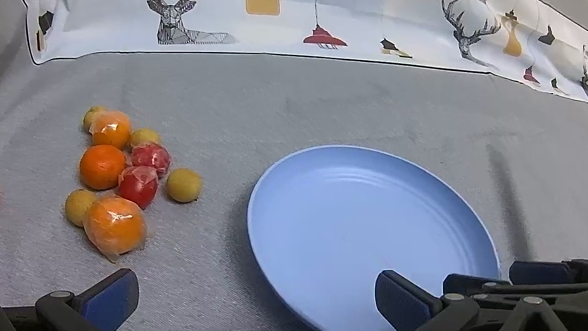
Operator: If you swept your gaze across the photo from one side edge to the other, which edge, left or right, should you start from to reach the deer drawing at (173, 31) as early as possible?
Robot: Left.
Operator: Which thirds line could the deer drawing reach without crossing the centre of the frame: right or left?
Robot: Left.
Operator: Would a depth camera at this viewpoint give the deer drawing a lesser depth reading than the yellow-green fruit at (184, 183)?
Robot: No.
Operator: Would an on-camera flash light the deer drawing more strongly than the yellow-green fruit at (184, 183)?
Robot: No.
